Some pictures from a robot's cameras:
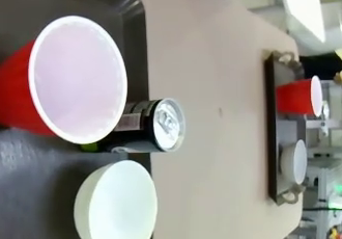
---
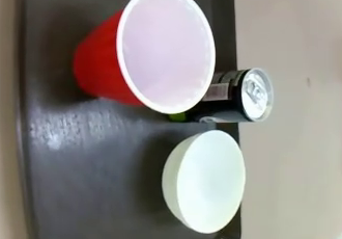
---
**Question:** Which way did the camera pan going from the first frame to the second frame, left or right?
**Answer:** left

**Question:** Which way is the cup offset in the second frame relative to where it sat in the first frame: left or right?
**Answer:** right

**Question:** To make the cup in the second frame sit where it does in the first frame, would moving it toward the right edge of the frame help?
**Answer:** no

